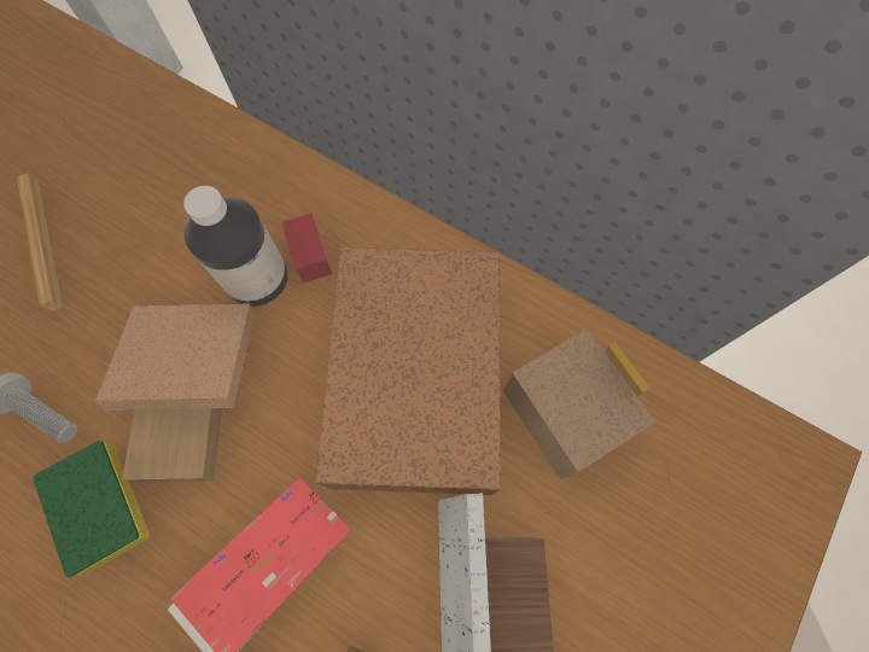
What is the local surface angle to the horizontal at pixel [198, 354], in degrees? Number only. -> 17
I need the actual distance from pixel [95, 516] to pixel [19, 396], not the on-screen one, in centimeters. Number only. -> 13.9
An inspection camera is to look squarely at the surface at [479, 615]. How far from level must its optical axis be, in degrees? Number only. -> 77
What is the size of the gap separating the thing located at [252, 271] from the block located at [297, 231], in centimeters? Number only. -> 1.1
